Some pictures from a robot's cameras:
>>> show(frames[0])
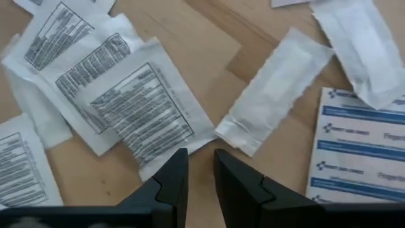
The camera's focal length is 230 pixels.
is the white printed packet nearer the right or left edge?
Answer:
Right
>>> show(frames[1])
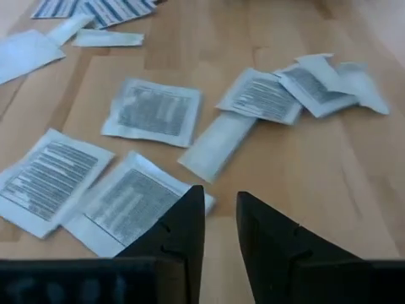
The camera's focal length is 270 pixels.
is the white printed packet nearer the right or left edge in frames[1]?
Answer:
Left
